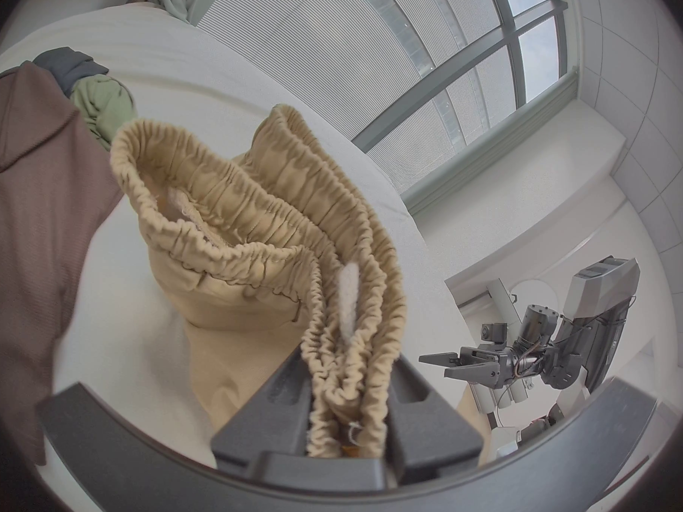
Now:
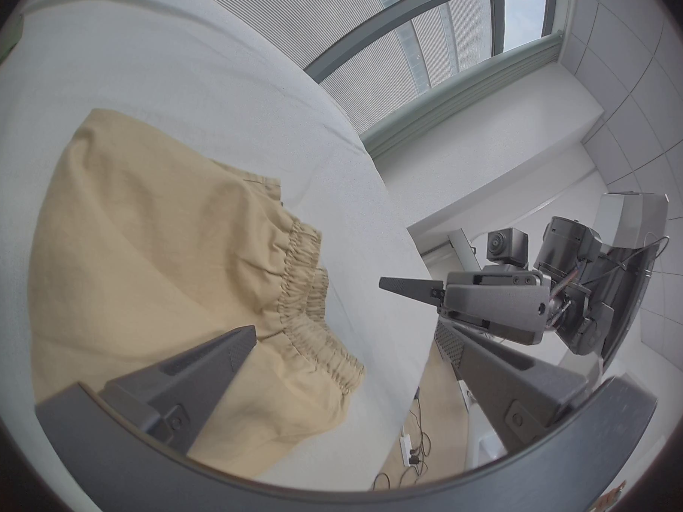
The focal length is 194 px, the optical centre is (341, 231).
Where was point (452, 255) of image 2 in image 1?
[490, 305]
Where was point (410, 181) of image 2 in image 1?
[449, 234]
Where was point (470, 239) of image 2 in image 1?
[509, 288]
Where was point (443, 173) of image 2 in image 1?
[481, 226]
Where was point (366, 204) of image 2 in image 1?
[414, 269]
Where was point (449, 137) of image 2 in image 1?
[484, 190]
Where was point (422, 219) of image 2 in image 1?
[461, 271]
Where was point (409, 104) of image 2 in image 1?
[446, 163]
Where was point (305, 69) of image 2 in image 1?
[353, 139]
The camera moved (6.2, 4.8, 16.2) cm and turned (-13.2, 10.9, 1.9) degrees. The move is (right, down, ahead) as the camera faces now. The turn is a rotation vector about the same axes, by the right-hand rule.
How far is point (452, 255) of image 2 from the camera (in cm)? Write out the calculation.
In image 1: (490, 305)
Lens distortion: too large to triangulate
Estimated depth ~ 218.5 cm
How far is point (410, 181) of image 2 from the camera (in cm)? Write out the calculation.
In image 1: (449, 234)
Lens distortion: too large to triangulate
Estimated depth ~ 182.2 cm
